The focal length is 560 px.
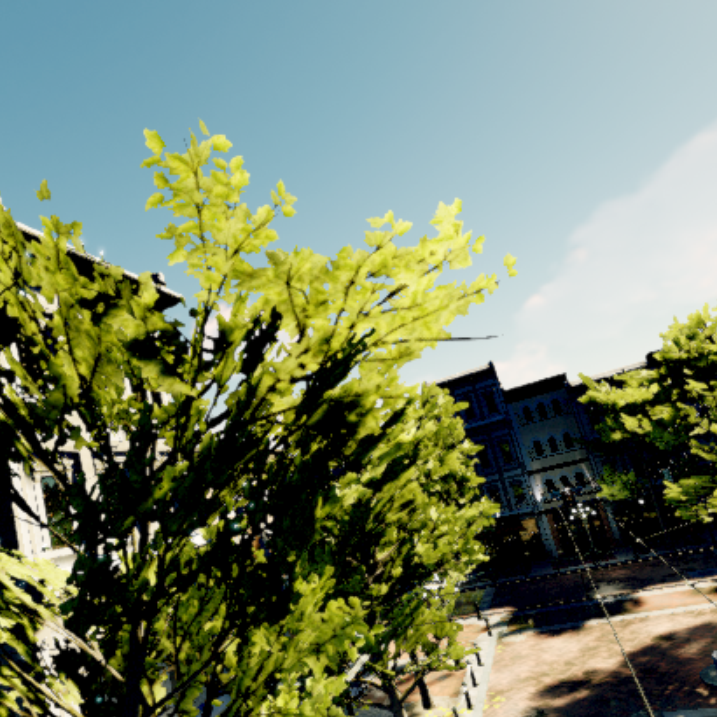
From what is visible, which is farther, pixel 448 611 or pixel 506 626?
pixel 506 626

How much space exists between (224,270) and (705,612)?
25367mm

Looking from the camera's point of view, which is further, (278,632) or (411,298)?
(278,632)

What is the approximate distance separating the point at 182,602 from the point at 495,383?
37.2 m

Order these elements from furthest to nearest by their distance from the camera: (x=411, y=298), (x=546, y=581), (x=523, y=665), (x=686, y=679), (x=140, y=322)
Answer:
(x=546, y=581) → (x=523, y=665) → (x=686, y=679) → (x=411, y=298) → (x=140, y=322)

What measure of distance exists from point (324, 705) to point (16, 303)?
613 centimetres

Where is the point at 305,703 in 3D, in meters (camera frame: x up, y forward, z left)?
(-4.00, 6.02, 0.62)

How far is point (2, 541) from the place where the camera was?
8.73 metres

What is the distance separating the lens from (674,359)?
24005 millimetres

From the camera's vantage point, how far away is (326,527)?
506 inches

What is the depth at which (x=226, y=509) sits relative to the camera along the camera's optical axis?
19.4 ft

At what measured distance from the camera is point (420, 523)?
47.1 ft

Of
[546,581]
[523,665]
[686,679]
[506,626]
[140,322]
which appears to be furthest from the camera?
[546,581]

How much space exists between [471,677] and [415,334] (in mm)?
18176

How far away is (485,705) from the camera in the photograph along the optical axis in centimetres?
1775

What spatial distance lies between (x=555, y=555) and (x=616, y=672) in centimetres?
2140

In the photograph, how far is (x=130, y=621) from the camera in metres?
4.65

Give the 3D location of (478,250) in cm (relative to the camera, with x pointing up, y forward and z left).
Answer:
(93, 536, -104)

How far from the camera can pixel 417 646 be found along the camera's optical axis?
12.4 meters

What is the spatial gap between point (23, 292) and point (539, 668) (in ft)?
70.5

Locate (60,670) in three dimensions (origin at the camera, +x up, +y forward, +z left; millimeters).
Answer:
(-3991, 6373, 3814)

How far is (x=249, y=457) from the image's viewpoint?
5.23m

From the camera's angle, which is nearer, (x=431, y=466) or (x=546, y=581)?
(x=431, y=466)
